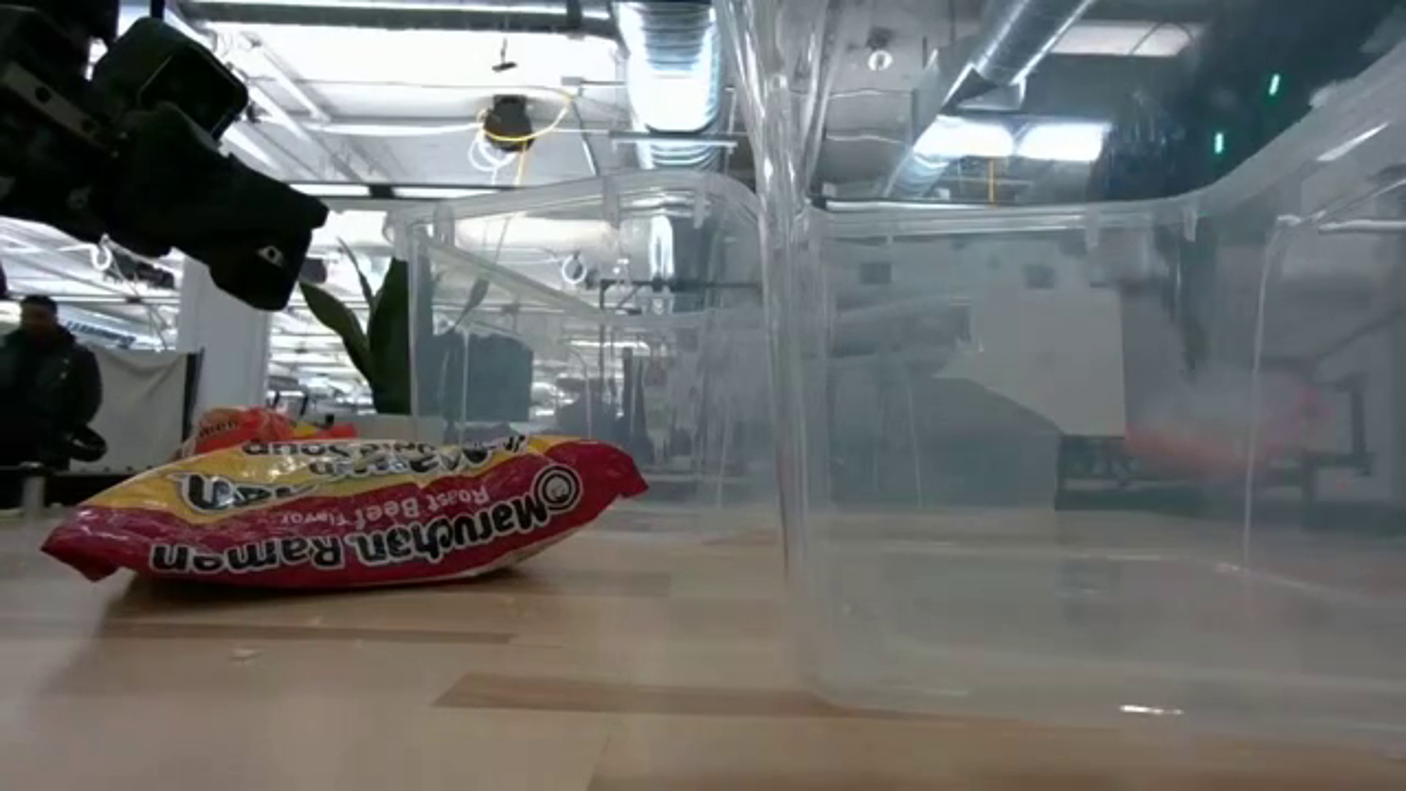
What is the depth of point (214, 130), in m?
0.393
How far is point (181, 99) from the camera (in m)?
0.371
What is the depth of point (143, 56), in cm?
35.2
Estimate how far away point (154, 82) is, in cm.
35.6
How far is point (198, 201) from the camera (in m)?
0.333
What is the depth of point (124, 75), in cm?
35.0
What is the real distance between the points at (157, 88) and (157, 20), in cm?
3.6
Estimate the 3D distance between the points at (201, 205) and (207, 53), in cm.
9.8
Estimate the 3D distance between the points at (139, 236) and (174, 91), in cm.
7.7
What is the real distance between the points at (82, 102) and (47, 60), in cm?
4.4
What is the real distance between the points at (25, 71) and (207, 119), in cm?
10.6
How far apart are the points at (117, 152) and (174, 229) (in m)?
0.037
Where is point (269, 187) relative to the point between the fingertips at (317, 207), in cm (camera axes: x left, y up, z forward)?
2.0, 0.8, -0.6
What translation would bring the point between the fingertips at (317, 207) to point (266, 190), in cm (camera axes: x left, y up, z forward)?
2.0, 0.7, -0.7
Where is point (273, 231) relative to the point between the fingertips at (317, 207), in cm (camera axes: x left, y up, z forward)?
2.4, -1.1, 0.4
